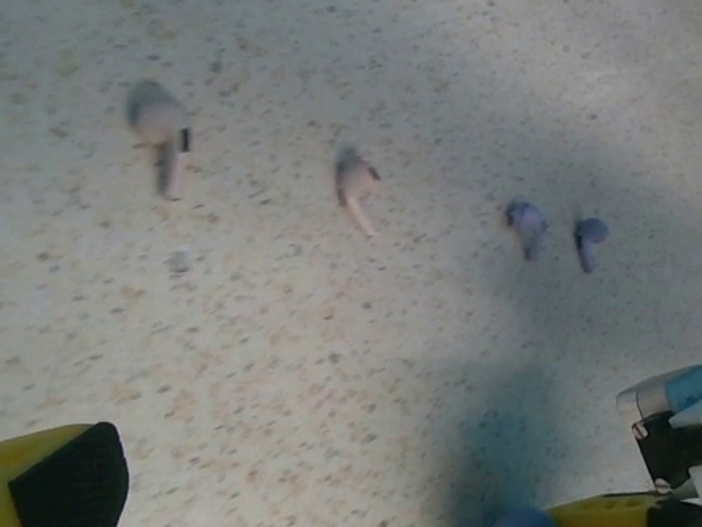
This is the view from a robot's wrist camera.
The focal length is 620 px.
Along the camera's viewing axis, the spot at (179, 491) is 211mm out.
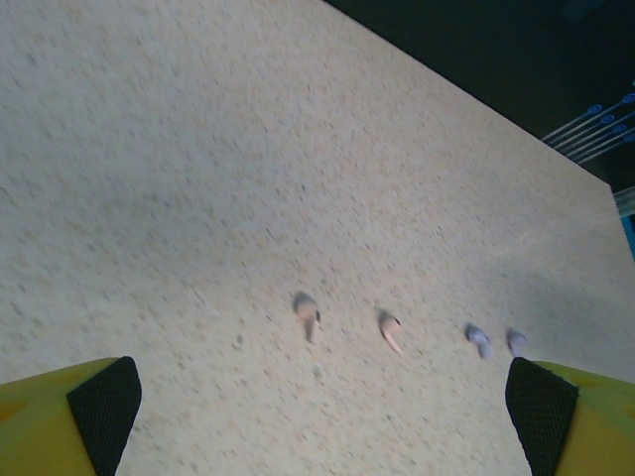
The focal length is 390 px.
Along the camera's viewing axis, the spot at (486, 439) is 348mm out.
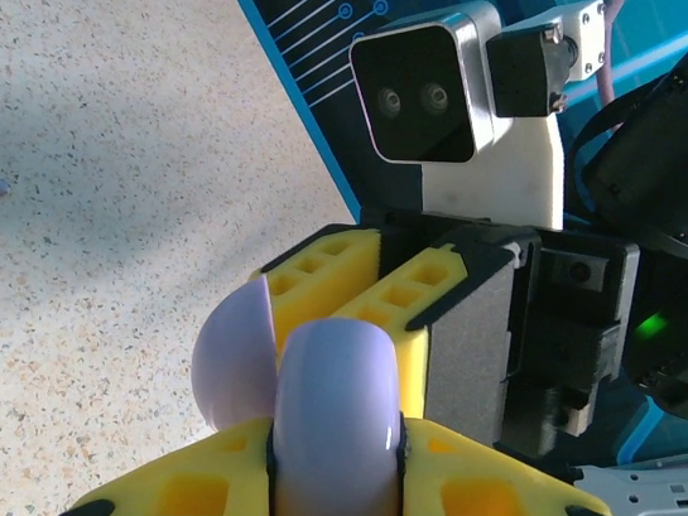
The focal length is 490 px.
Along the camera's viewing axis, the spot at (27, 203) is 239mm out.
